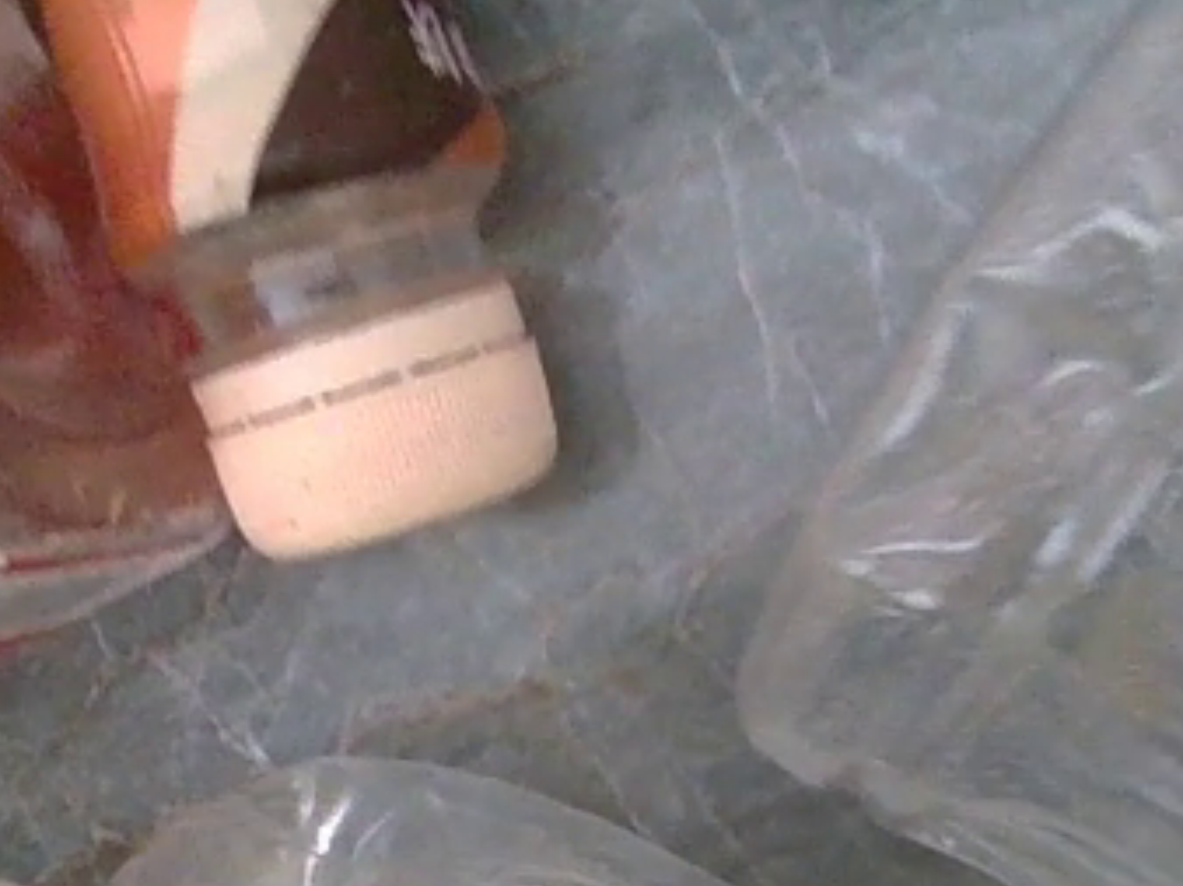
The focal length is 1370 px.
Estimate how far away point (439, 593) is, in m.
0.15
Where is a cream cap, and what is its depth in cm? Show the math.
Pixel: (365, 432)
Edges: (221, 482), (543, 374)
Span in the image = sqrt((543 - 221)**2 + (482 - 374)**2) = 340 px
Actual span ~ 3.1 cm
Depth = focal length * actual span / span in the image = 1370 * 3.1 / 340 = 12.5 cm
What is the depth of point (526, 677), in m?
0.15
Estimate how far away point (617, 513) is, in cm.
14.3
